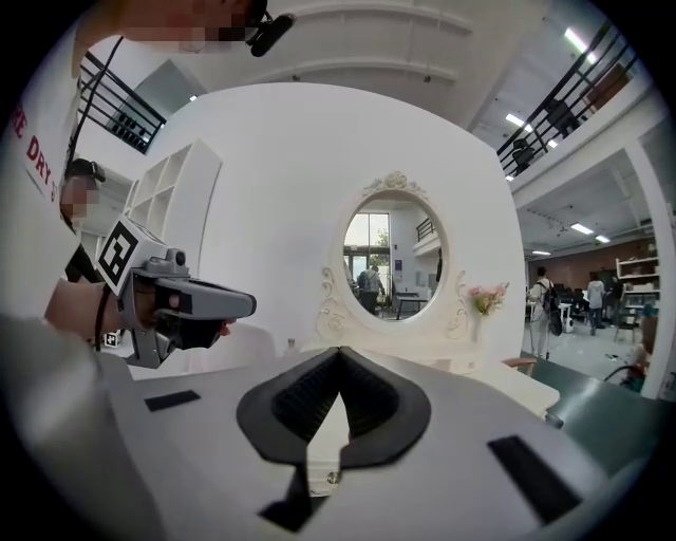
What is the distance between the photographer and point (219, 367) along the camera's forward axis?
625mm

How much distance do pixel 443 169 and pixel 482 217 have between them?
319mm

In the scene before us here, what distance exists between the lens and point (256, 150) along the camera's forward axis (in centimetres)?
82.0

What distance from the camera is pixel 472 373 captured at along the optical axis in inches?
17.70

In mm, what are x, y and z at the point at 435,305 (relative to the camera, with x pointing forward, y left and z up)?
(610, -406, -156)

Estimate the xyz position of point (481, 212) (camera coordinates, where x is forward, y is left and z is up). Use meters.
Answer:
(0.634, -0.721, 0.289)

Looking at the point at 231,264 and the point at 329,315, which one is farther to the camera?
the point at 231,264

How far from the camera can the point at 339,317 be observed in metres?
0.63

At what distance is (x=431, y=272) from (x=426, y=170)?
1.688ft

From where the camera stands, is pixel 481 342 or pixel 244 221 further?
pixel 244 221

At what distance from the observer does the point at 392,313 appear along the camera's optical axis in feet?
2.20

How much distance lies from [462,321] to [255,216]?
3.720ft

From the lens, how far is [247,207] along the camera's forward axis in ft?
2.56

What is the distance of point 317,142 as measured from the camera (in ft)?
2.52

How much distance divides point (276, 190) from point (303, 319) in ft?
2.22

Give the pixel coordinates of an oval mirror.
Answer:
(393, 254)

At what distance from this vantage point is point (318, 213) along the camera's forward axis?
73.3cm
